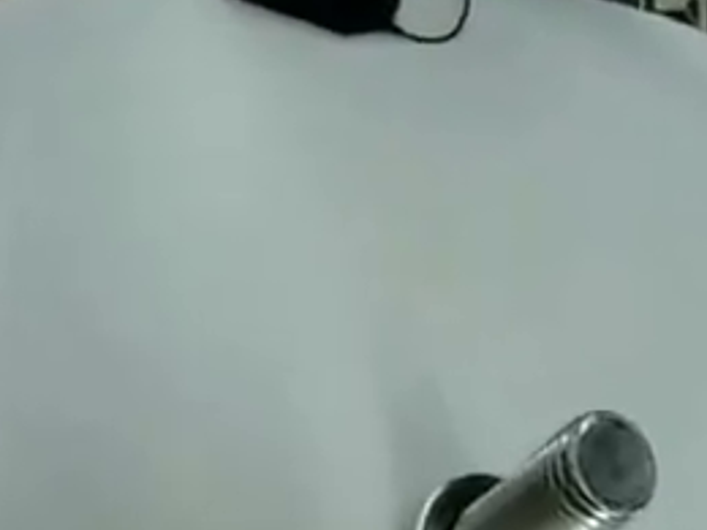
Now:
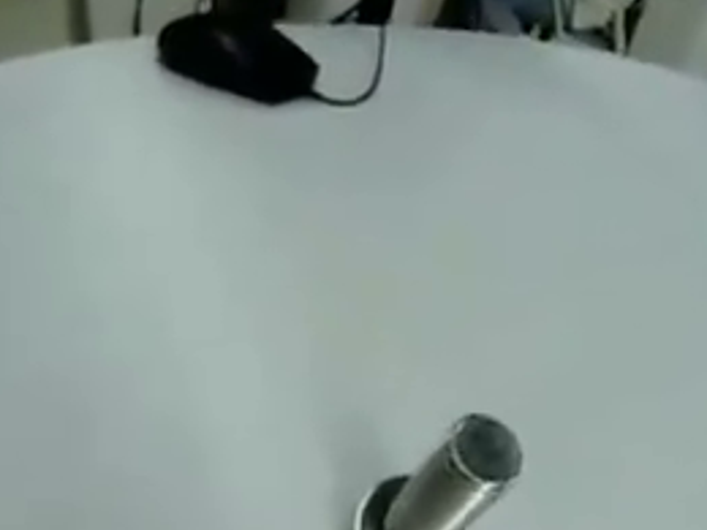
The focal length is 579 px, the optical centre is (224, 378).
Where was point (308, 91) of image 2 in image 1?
[388, 24]
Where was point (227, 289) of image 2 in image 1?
[286, 232]
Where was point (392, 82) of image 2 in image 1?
[478, 28]
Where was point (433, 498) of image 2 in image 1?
[525, 517]
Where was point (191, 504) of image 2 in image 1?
[220, 486]
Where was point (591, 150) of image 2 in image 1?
[689, 126]
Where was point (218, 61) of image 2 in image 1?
out of view
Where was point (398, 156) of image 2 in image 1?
[487, 104]
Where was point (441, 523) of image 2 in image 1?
out of view
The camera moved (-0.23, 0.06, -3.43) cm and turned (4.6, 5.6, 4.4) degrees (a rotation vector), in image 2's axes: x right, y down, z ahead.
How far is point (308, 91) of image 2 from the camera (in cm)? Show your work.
Match in image 1: (388, 24)
Lens distortion: too large to triangulate
Depth: about 32.0 cm
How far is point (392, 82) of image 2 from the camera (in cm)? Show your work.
Match in image 1: (478, 28)
Lens distortion: too large to triangulate
Depth: about 34.6 cm
